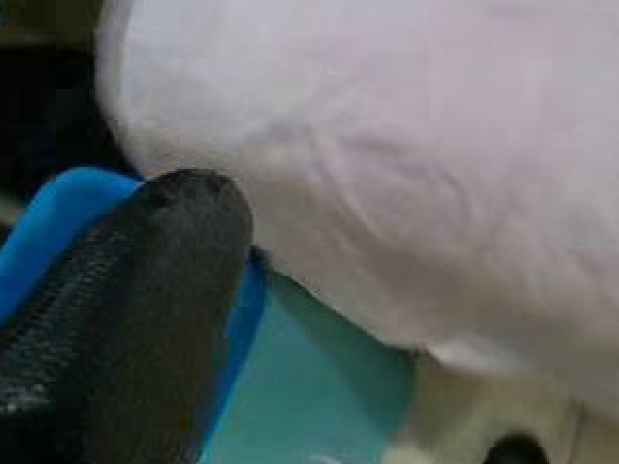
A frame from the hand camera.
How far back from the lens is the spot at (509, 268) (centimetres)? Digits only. 29.8
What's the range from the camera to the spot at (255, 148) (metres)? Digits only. 0.364
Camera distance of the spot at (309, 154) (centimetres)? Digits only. 34.5
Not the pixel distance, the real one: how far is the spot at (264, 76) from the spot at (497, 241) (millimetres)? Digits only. 139
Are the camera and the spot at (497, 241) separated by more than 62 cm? no
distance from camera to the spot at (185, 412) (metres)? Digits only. 0.083
